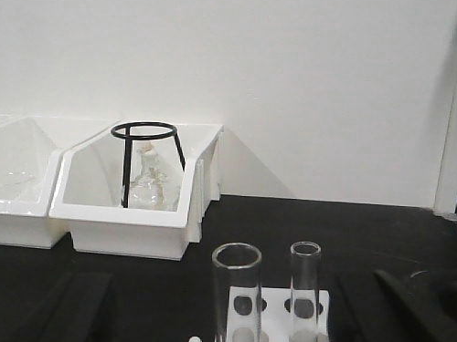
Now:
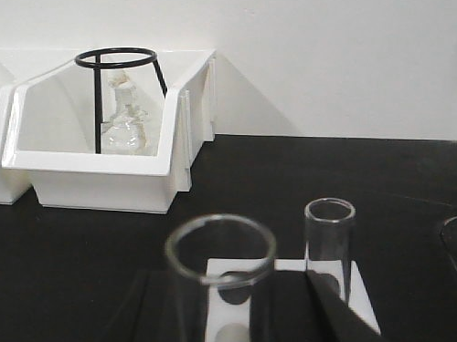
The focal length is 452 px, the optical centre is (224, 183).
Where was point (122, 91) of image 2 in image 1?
[147, 157]
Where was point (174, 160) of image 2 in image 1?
[190, 215]
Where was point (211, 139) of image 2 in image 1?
[217, 198]
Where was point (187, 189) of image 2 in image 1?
[198, 240]
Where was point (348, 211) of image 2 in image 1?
[316, 249]
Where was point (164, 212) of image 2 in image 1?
[179, 258]
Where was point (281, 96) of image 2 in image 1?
[278, 164]
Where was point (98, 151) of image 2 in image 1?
[125, 206]
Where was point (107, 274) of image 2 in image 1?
[133, 307]
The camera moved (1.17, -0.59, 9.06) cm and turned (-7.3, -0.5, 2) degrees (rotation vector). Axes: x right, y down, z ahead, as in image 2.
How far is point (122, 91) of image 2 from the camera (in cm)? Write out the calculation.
Match in image 1: (147, 157)
Lens distortion: small
Without the rotation = (147, 157) rotated by (7.3, 0.5, -2) degrees = (148, 101)
Shift in x = 148 - 122 = 26 px
Pixels from centre = 148 - 224 = -76 px
Depth = (focal length · move right - pixels from centre · move ahead) / shift = (452 · 1.17 - (-76) · 9.06) / 26 = (528.84 - (-688.56)) / 26 = 1217.4 / 26 = 46.8 cm
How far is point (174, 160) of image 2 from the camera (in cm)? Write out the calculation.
Match in image 1: (190, 215)
Lens distortion: small
Without the rotation = (190, 215) rotated by (7.3, 0.5, -2) degrees = (194, 158)
Shift in x = 194 - 174 = 20 px
Pixels from centre = 194 - 224 = -30 px
Depth = (focal length · move right - pixels from centre · move ahead) / shift = (452 · 1.17 - (-30) · 9.06) / 20 = (528.84 - (-271.8)) / 20 = 800.64 / 20 = 40.0 cm
